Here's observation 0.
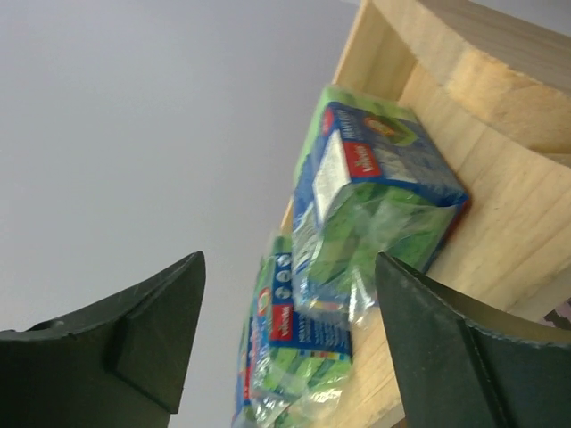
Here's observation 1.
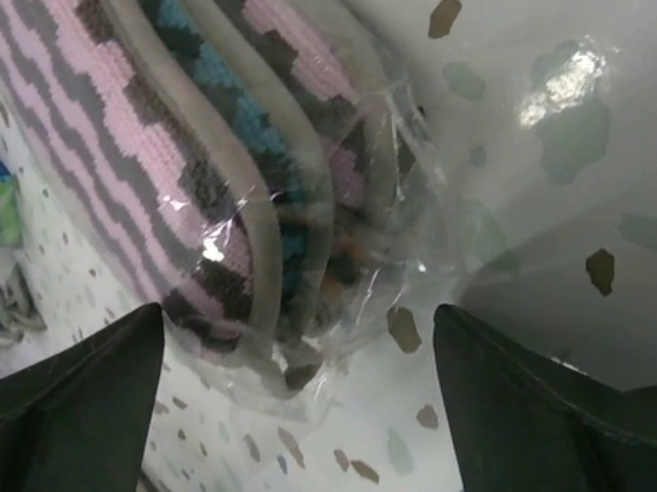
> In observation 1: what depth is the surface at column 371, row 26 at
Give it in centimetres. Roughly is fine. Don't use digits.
Fourteen centimetres.
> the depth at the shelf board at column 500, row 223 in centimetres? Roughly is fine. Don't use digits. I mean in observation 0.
Fifteen centimetres.
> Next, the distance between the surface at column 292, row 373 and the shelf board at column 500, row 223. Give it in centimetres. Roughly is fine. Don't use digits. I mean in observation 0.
Seventeen centimetres.
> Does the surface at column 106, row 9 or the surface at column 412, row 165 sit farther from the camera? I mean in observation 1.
The surface at column 412, row 165.
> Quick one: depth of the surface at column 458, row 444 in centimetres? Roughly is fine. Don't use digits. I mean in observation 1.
Thirteen centimetres.
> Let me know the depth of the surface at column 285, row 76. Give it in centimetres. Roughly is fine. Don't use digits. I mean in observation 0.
Forty-six centimetres.
